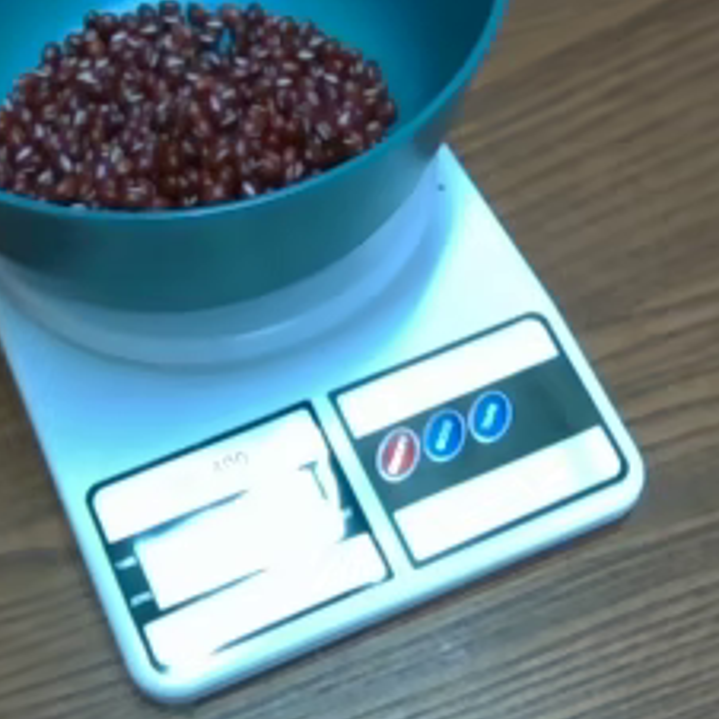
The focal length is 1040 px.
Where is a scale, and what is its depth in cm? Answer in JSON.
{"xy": [335, 443], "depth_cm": 28.8}
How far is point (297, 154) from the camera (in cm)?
29.1
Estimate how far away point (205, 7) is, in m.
0.329
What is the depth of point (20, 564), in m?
0.299
